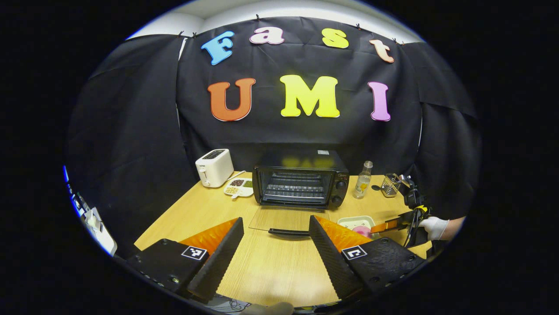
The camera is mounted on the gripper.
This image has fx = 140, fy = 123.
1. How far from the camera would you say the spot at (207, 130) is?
Approx. 31.1 in.
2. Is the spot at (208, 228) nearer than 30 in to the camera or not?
Yes.
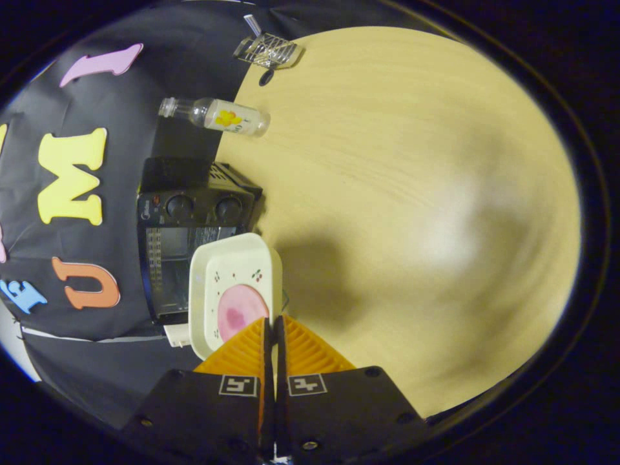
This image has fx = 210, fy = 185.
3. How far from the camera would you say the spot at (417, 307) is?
Approx. 6.6 in.
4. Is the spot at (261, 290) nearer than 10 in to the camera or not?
Yes.
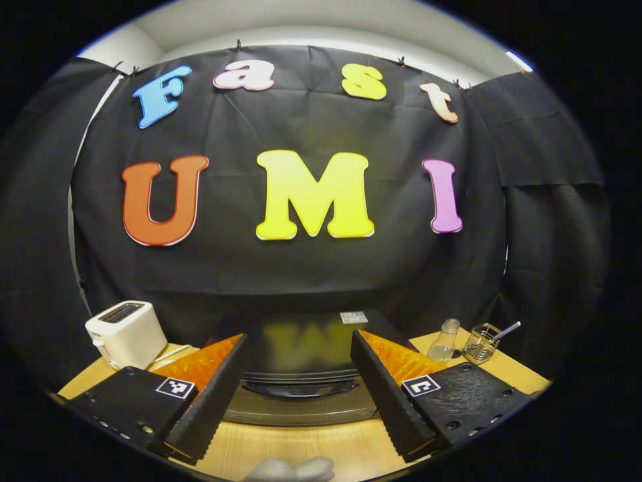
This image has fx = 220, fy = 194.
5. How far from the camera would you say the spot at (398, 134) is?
Approx. 24.7 in.
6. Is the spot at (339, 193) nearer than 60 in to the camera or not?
Yes.
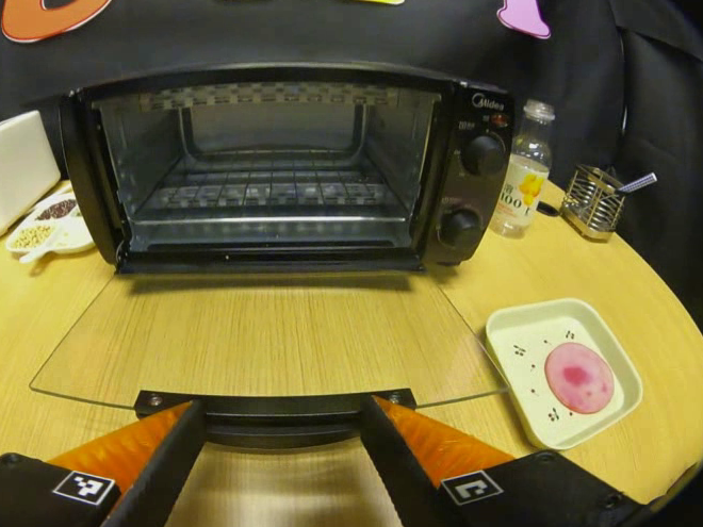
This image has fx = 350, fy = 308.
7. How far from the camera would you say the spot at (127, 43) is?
Approx. 14.2 in.
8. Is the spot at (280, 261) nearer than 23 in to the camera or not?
Yes.
